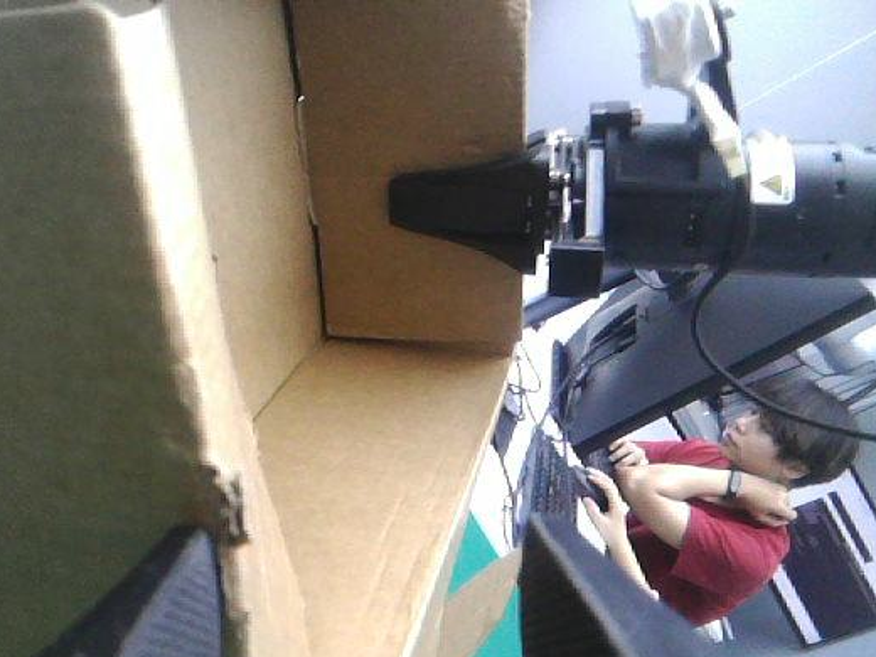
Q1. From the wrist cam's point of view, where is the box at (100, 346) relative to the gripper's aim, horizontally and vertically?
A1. 0.035 m left, 0.036 m up

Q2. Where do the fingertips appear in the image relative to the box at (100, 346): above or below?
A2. below

